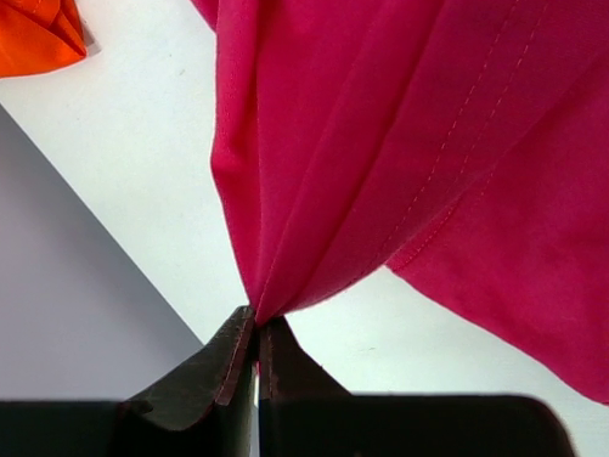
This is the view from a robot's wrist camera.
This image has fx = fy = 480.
Of the magenta t-shirt at pixel (441, 145) and the spot at pixel (145, 11), nearest the camera position is the magenta t-shirt at pixel (441, 145).
The spot at pixel (291, 52) is at a depth of 156mm.
The actual distance between the magenta t-shirt at pixel (441, 145) and the spot at pixel (145, 11) is close to 140mm.
From the viewpoint of this photo, the spot at pixel (518, 46) is 137mm away.
Comparing the spot at pixel (48, 220) and the spot at pixel (545, 122), the smaller distance from the camera belongs to the spot at pixel (545, 122).
The spot at pixel (202, 282) lies at roughly 305mm from the camera.
